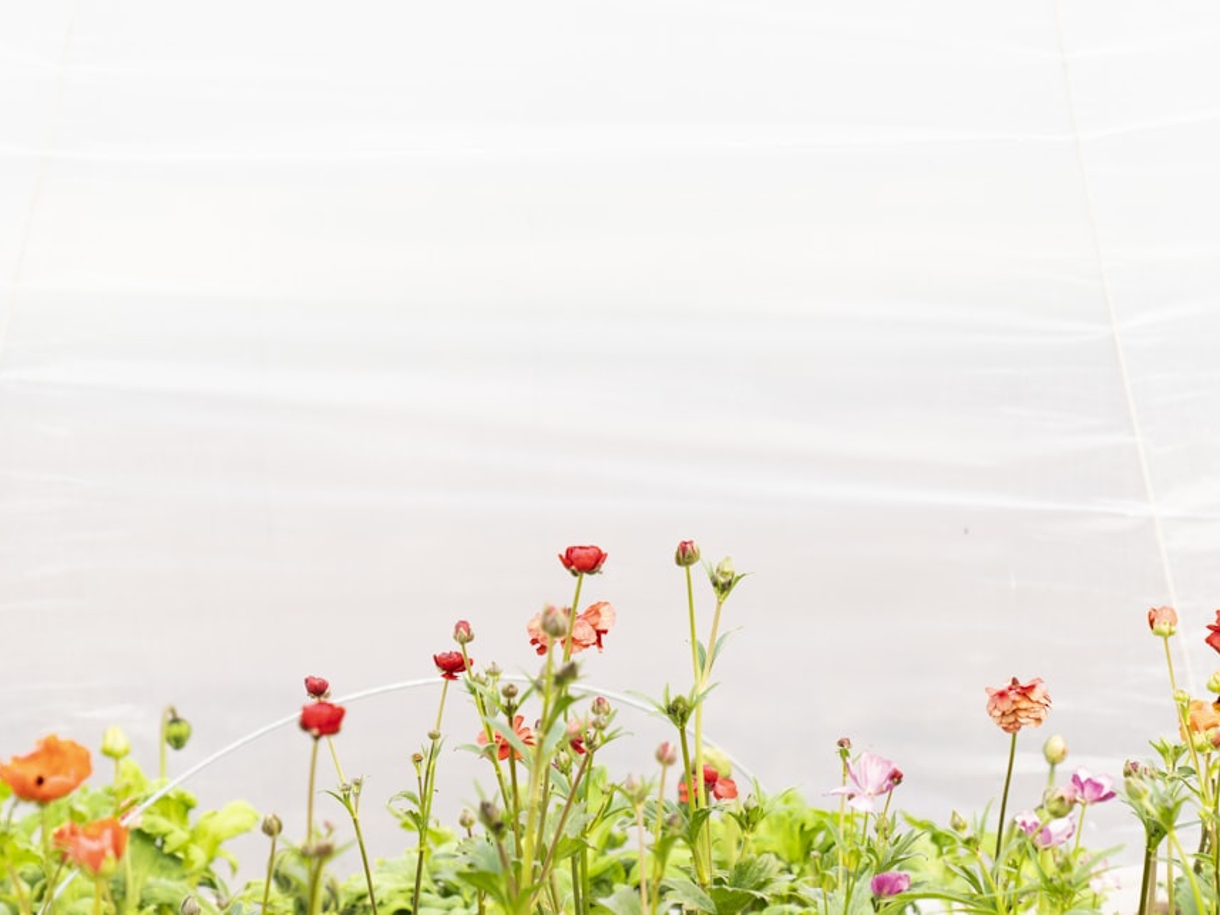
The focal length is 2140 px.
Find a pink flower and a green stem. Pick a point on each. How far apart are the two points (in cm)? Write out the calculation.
Pink flower: at (581, 628), depth ≈ 192.8 cm
Green stem: at (1005, 796), depth ≈ 197.0 cm
Difference across the image ≈ 42.1 cm
Depth difference = 197.0 − 192.8 = 4.2 cm
Distance = √(difference across the image² + depth difference²) = √(42.1² + 4.2²) = 42.3 cm
